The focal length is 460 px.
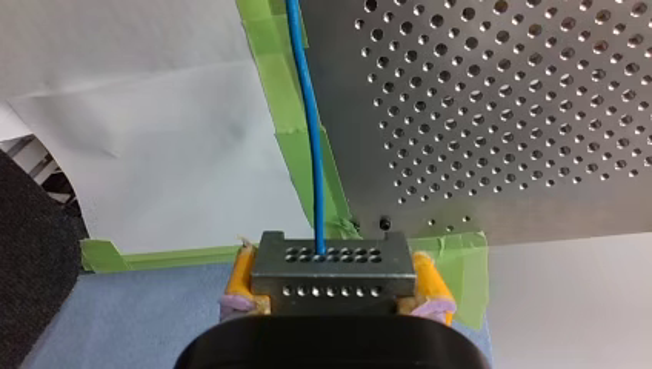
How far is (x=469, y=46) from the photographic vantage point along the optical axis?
31.6 cm

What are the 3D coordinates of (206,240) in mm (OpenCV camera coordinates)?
(-129, 46, 495)

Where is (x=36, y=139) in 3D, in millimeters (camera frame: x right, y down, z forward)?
(-300, -60, 479)

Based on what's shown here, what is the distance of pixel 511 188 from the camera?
384 mm

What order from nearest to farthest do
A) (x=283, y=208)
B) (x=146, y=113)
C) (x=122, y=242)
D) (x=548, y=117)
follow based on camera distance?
(x=548, y=117)
(x=146, y=113)
(x=283, y=208)
(x=122, y=242)

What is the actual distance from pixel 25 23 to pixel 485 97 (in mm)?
367

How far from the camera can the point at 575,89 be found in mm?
322

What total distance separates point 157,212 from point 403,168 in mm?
261

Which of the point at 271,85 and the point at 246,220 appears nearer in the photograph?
the point at 271,85

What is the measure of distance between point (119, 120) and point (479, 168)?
317 millimetres

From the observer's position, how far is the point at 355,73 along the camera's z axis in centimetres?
33.8

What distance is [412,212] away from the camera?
418mm

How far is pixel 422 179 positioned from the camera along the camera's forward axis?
1.300 ft

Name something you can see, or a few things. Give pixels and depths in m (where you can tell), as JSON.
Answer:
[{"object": "thin blue cable", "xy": [312, 131]}, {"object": "perforated metal bench", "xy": [498, 116], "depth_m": 0.343}]

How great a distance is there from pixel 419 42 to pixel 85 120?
312 mm

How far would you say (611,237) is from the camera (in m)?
0.408

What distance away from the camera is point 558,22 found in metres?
0.296

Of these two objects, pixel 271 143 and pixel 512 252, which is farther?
pixel 512 252
